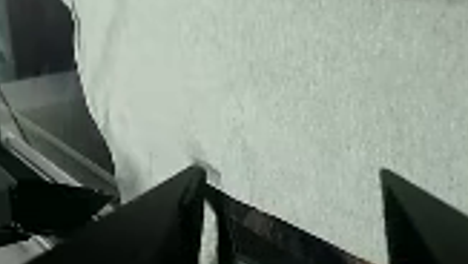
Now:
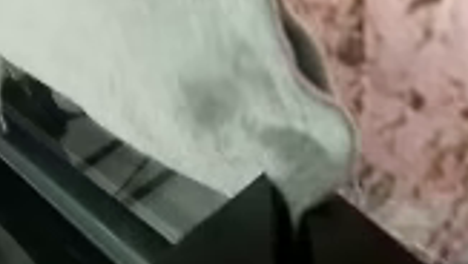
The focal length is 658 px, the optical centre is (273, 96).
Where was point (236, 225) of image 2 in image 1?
on the gripper
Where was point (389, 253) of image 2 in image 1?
on the gripper
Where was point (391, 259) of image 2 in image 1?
on the gripper
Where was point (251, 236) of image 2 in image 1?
on the gripper
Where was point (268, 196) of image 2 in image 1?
on the gripper
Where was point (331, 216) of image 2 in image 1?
on the gripper
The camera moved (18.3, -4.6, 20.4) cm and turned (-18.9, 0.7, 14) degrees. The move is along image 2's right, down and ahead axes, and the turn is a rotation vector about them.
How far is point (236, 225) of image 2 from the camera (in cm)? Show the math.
Same point in image 1: it moves with the camera, so can't triangulate
Depth by eye ≈ 14.8 cm
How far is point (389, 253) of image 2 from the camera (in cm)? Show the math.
Same point in image 1: it moves with the camera, so can't triangulate
Depth by eye ≈ 13.5 cm
